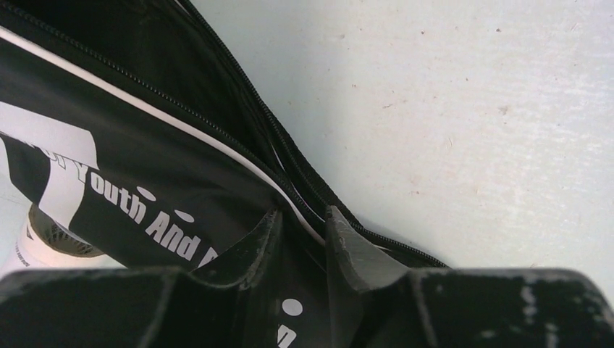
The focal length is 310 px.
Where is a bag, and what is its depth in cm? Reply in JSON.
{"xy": [150, 154], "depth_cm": 16.3}
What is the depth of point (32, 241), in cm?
22.8
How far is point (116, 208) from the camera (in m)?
0.186
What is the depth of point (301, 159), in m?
0.194
